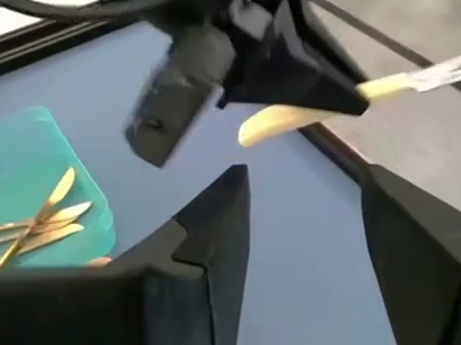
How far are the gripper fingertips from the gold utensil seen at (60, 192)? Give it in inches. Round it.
Roughly 17 inches.
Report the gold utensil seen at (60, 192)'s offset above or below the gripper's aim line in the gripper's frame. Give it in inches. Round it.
Down: 7 inches.
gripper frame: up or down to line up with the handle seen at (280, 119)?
Down.
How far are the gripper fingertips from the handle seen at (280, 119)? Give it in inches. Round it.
Roughly 5 inches.
